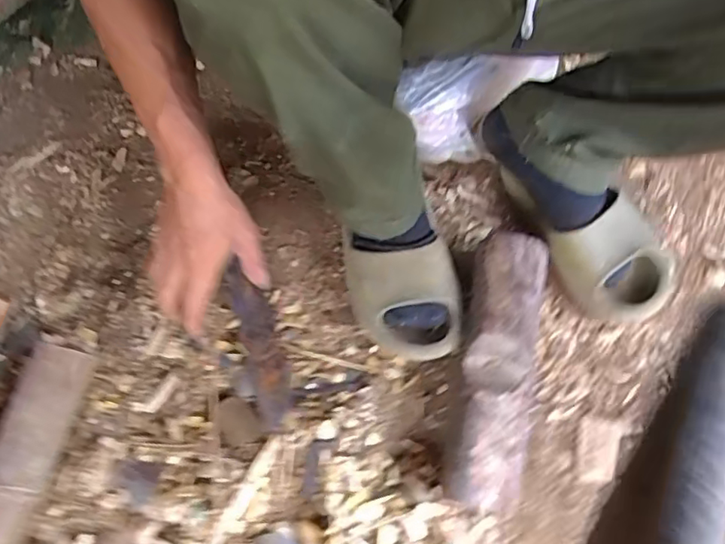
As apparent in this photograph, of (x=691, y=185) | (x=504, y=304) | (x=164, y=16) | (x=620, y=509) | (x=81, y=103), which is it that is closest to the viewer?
(x=620, y=509)

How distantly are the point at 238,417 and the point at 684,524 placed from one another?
0.421 m

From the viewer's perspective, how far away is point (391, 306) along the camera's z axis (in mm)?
592

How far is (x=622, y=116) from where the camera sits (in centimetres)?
52.6

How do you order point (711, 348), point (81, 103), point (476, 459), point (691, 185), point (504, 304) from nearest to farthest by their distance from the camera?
1. point (711, 348)
2. point (476, 459)
3. point (504, 304)
4. point (691, 185)
5. point (81, 103)

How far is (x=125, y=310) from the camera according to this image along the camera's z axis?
645 mm

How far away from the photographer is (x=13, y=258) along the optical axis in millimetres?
685

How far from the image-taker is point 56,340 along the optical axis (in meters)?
0.633

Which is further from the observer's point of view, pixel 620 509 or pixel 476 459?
pixel 476 459

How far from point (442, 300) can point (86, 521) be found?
40.8cm

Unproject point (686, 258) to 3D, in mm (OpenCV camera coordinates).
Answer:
(359, -15, 642)

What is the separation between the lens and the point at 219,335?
0.636m

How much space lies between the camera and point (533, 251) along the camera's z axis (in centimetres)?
60.0

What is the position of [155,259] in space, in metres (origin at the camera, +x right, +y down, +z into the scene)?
(-0.193, -0.012, 0.539)

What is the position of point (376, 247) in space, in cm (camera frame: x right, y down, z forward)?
(1.5, -2.6, 61.0)

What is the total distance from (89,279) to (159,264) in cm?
18.7

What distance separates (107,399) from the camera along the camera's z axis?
599mm

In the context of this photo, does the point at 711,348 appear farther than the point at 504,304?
No

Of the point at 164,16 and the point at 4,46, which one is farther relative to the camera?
the point at 4,46

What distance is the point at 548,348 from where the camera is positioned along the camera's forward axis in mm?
609

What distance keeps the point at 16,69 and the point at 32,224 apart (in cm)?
24.4

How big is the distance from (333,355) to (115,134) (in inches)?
16.24

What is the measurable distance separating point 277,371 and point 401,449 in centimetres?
15.0
